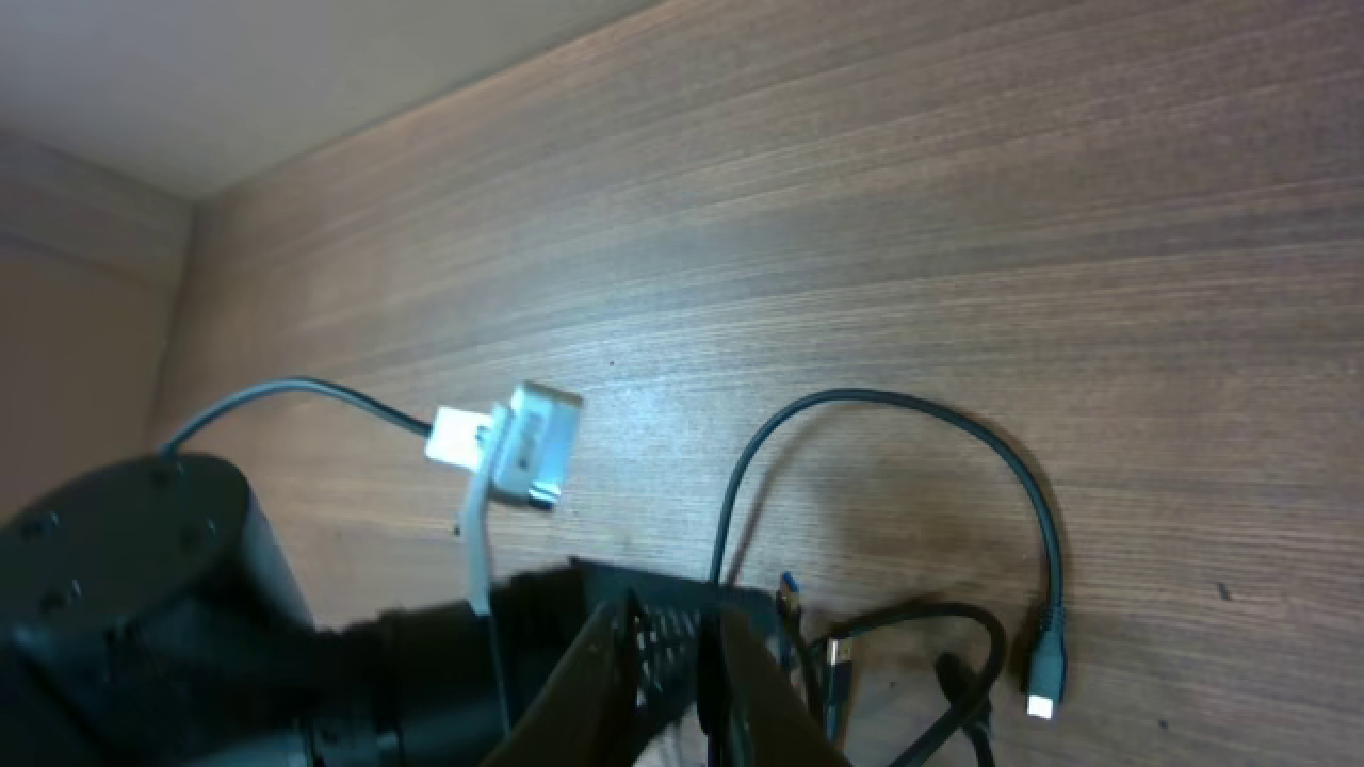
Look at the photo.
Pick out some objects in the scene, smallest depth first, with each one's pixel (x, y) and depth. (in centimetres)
1. black USB cable: [1049, 663]; 27.9 cm
2. white metal connector: [838, 653]; 33.1 cm

